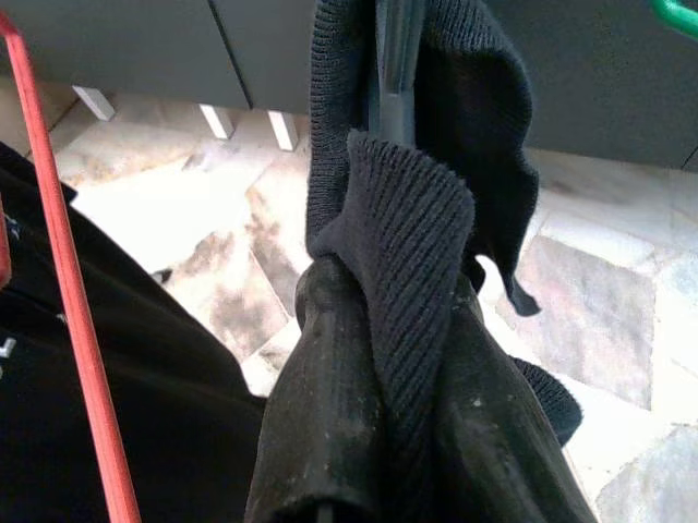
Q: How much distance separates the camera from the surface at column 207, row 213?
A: 1.055 meters
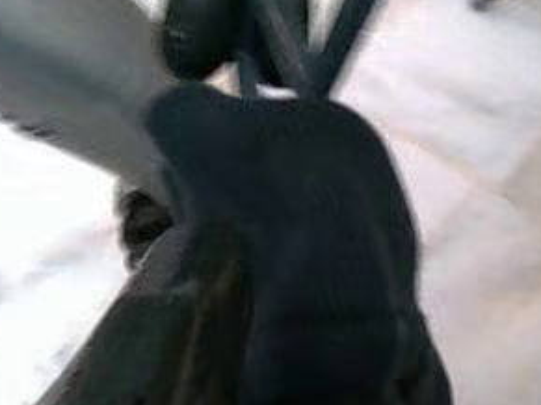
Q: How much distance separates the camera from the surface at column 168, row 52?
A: 0.205 meters
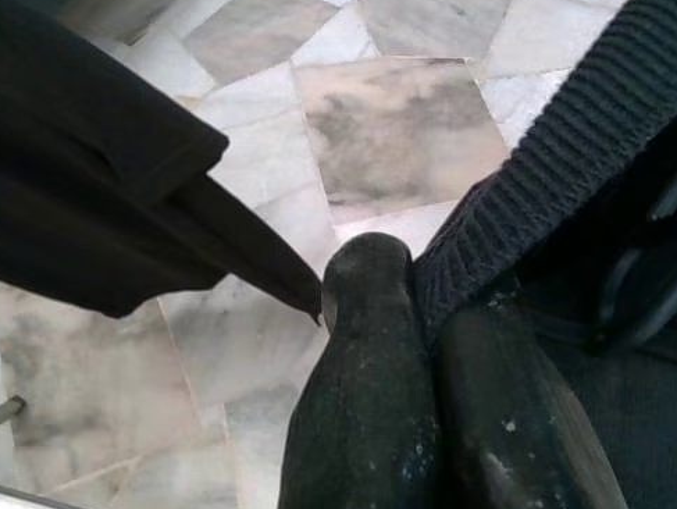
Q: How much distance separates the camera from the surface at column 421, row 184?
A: 0.928 meters
